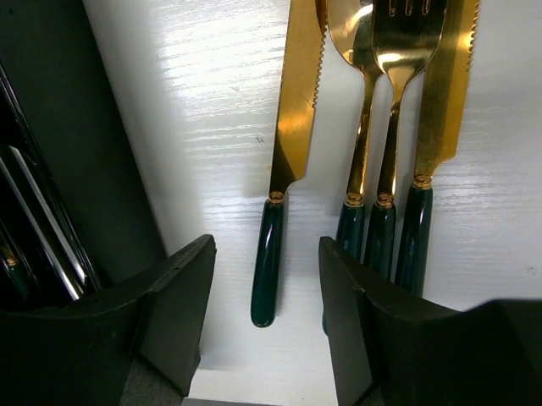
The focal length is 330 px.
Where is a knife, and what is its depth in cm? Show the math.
Position in the image: (446, 74)
Opposite edges: (416, 142), (456, 149)
Apparent size = √((456 − 416)² + (149 − 142)²) = 41 px
Physical size ≈ 1.6 cm
Distance from the camera = focal length × physical size ÷ apparent size = 330 × 1.6 ÷ 41 = 12.9 cm
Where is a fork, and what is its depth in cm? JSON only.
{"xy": [407, 25], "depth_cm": 11.9}
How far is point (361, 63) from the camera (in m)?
0.129
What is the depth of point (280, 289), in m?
0.190
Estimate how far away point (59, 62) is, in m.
0.125
